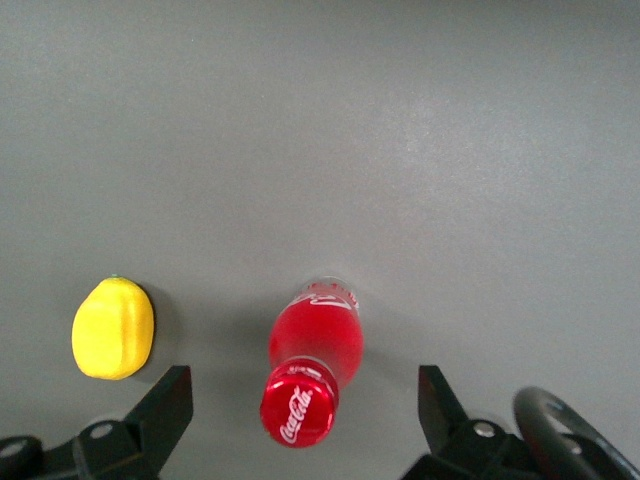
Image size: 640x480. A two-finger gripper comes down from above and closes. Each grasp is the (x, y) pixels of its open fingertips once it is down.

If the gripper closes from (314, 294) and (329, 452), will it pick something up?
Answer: Yes

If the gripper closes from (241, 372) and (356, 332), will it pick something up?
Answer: Yes

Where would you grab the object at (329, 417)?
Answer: [[247, 369], [366, 382]]

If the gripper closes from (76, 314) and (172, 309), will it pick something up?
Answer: Yes

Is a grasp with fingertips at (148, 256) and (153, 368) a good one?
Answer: No

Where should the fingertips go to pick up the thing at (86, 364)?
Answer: [[117, 267], [136, 379]]

